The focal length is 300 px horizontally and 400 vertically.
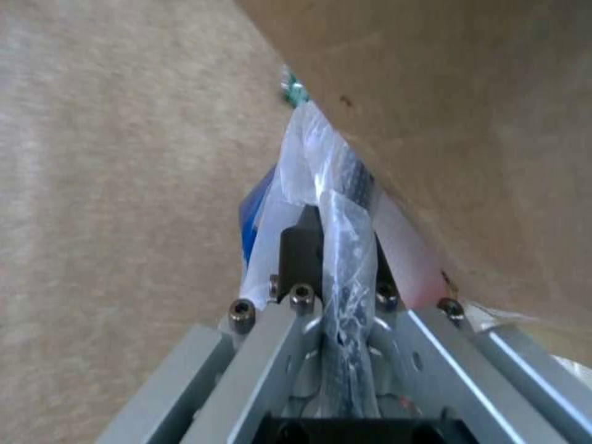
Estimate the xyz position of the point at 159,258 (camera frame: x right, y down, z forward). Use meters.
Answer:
(-0.176, 0.033, 0.391)

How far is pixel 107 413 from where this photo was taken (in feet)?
1.072

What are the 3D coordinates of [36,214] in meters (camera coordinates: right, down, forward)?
(-0.318, -0.010, 0.367)

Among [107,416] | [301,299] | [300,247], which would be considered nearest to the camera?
[301,299]

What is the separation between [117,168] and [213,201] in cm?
13.2

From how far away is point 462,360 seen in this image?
0.235ft

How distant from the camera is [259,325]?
0.085 meters

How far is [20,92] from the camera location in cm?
40.2

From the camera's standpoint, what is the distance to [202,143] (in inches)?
17.90

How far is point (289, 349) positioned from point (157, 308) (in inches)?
13.37

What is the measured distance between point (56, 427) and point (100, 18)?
17.09 inches

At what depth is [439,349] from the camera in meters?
0.075

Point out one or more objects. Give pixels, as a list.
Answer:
- crinkly liner bag (336, 203)

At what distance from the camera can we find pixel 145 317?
1.204 ft

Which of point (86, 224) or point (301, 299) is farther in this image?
point (86, 224)

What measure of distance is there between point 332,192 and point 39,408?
0.377m

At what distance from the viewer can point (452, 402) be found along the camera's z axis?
0.072 m
